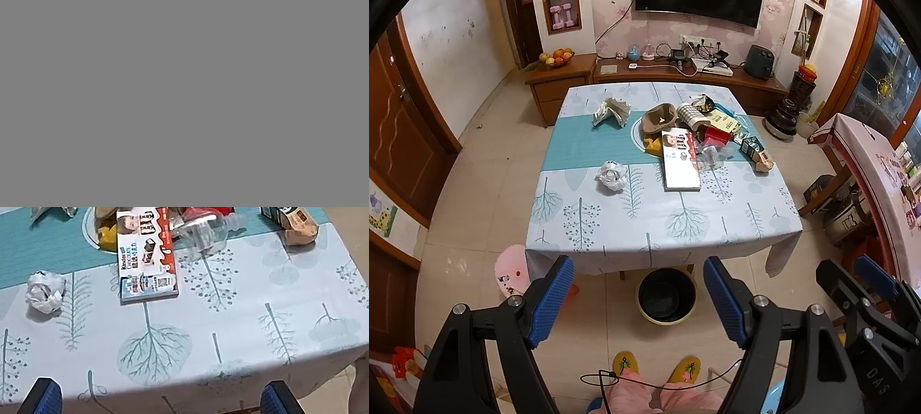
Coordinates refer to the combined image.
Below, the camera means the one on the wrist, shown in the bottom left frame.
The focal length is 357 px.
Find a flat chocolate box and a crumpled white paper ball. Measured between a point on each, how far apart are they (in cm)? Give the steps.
Flat chocolate box: at (146, 252), depth ≈ 53.7 cm
Crumpled white paper ball: at (46, 292), depth ≈ 50.9 cm
Gap across the image ≈ 15.9 cm
Depth gap = 53.7 - 50.9 = 2.8 cm
Distance = √(gap across the image² + depth gap²) = √(15.9² + 2.8²) = 16.1 cm
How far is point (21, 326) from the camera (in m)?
0.52
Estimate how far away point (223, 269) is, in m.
0.52
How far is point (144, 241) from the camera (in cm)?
54.4
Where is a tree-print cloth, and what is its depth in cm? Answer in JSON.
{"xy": [202, 342], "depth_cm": 45.0}
